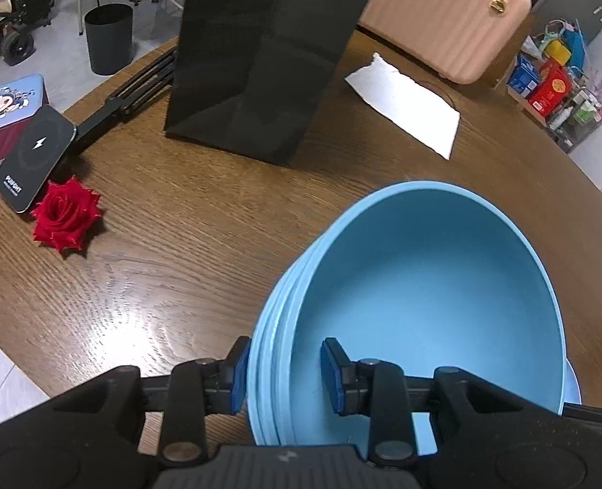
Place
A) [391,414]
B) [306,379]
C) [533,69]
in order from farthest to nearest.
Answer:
[533,69]
[306,379]
[391,414]

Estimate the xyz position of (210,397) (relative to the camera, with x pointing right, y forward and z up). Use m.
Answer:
(-0.026, 0.095, -0.043)

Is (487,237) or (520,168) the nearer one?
(487,237)

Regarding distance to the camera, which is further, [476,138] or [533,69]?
[533,69]

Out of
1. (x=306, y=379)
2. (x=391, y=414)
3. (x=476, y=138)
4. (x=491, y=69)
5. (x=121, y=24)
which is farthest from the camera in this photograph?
(x=121, y=24)

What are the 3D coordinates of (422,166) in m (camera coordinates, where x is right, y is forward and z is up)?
(0.152, 0.426, 0.097)

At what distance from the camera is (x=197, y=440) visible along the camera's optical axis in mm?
62

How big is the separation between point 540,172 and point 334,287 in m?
0.580

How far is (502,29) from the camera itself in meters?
0.430

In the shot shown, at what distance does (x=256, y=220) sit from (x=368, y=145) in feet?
0.582

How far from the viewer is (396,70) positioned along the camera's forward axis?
0.515 meters

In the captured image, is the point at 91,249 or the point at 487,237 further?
the point at 91,249

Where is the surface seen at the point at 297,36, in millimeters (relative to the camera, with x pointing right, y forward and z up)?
(-2, 235, 154)

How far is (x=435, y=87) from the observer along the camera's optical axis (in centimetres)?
53.9

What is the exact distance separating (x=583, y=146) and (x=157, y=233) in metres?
2.371

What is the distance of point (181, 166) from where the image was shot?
1.061 feet

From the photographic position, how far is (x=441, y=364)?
0.599 feet

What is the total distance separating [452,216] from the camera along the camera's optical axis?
157mm

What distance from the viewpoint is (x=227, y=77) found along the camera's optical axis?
0.910 ft

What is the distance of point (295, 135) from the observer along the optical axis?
318 mm

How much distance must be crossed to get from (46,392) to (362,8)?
1.154 feet

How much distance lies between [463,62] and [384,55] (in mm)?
135

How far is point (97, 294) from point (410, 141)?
39.6 centimetres
